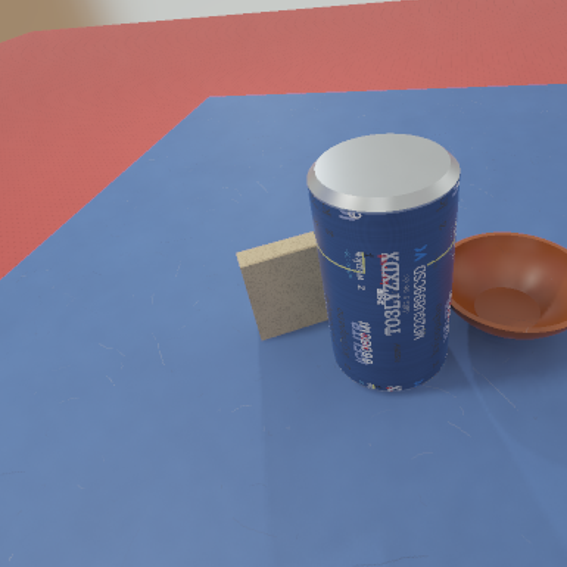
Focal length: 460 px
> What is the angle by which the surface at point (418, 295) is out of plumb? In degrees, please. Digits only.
0
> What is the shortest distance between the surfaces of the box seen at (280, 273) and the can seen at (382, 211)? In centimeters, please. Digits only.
1.0
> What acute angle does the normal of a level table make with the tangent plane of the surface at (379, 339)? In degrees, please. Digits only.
0
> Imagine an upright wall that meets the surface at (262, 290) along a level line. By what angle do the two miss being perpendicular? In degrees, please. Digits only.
90
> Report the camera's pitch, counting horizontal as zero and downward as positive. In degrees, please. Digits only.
40
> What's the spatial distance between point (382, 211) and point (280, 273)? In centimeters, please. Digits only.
10.3
